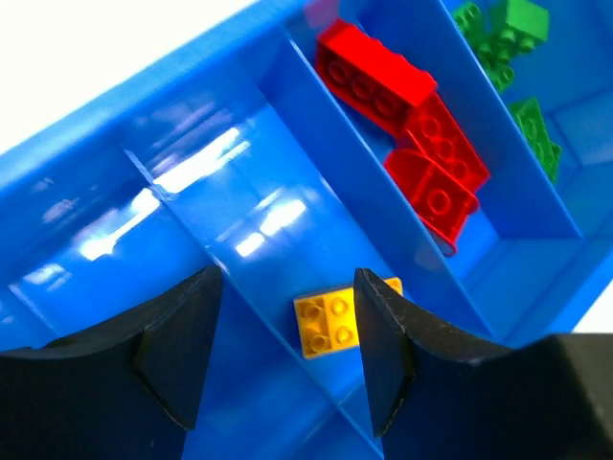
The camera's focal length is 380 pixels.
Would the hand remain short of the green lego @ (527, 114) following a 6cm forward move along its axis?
yes

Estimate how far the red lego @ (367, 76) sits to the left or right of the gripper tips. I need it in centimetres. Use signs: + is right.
+4.0

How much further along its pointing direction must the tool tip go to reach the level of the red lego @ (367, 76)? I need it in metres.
0.104

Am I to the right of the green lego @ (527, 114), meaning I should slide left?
no

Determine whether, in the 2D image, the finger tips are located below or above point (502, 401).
above

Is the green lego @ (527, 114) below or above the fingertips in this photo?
above

